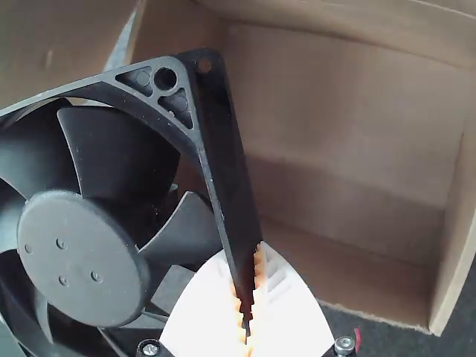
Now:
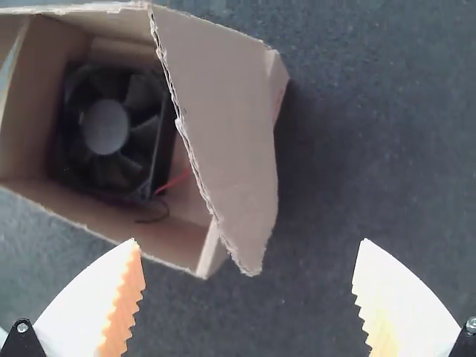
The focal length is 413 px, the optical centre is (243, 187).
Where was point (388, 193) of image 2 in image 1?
out of view
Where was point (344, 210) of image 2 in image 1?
out of view
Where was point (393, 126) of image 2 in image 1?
out of view
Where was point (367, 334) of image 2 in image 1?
out of view
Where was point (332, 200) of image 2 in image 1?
out of view
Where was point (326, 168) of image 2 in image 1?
out of view
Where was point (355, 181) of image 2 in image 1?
out of view
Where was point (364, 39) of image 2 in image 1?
out of view
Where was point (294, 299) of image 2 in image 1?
out of view
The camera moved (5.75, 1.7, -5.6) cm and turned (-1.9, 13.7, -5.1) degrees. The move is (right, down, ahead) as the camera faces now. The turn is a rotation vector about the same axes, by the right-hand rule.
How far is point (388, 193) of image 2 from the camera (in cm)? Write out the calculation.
Match in image 1: out of view, so can't triangulate
Depth ≈ 27.7 cm
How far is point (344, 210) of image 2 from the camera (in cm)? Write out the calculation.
Match in image 1: out of view, so can't triangulate
Depth ≈ 28.4 cm
